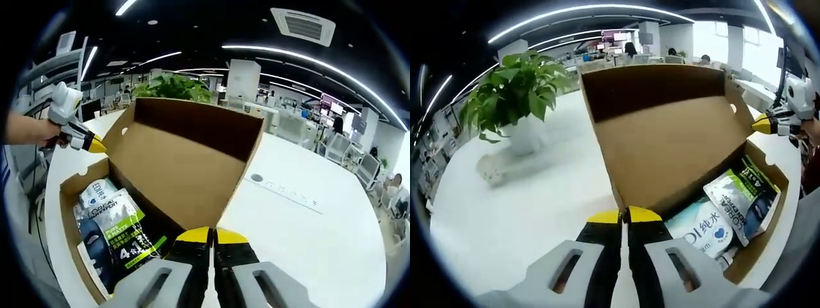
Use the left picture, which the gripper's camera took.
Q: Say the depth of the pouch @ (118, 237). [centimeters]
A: 13.4 cm
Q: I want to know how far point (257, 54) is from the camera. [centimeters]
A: 355.2 cm
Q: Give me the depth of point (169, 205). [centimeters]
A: 17.7 cm
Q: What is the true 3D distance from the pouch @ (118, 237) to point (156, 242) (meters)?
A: 0.057 m
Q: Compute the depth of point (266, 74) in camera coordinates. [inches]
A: 186.6 in
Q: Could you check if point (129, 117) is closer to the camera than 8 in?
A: no
